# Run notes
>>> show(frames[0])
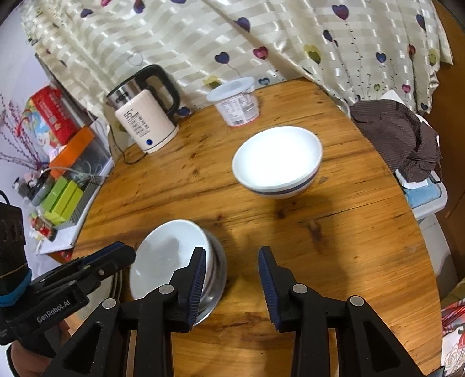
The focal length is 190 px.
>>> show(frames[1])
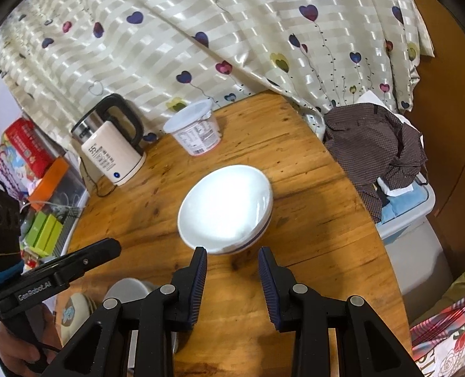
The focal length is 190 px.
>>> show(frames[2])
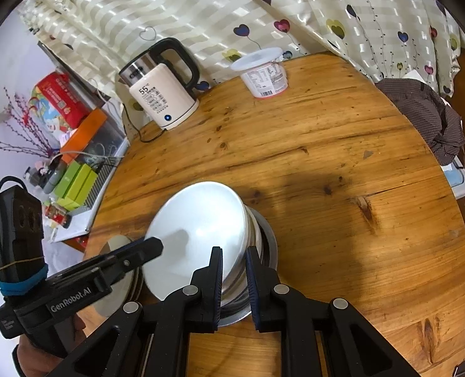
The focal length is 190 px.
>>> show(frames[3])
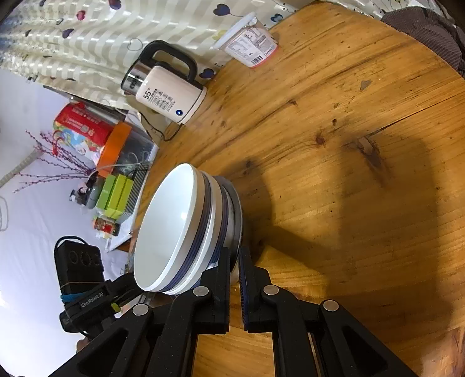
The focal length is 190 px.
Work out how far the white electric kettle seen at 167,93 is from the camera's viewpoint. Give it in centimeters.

Approximately 47 centimetres.

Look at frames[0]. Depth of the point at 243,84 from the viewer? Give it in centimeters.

Approximately 38 centimetres.

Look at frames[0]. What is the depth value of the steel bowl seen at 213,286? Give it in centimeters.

Approximately 17 centimetres.

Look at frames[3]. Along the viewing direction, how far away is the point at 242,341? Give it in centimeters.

Approximately 13 centimetres.

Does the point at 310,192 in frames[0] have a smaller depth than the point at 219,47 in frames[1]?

Yes.

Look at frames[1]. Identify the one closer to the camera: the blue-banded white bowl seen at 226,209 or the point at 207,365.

The point at 207,365.

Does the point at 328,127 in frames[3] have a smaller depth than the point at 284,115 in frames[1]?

Yes.

